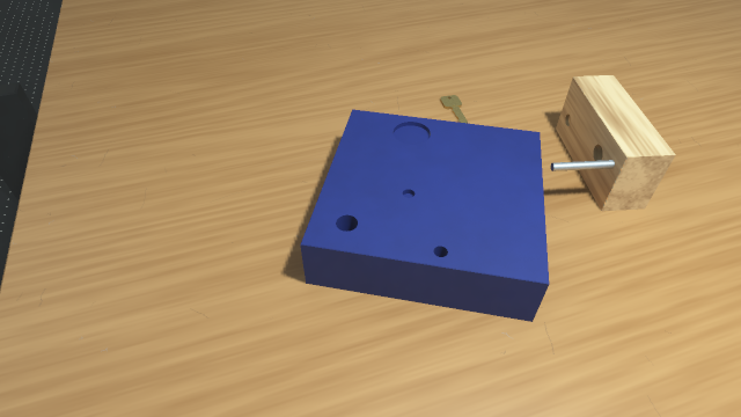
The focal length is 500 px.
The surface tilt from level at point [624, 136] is 0°.
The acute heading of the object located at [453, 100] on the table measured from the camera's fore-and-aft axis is 13°.
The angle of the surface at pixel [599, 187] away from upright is 0°.
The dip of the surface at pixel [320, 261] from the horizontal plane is 90°.
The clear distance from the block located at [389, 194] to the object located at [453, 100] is 2 inches.
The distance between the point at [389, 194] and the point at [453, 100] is 8 inches.
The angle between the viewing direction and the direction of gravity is 44°.
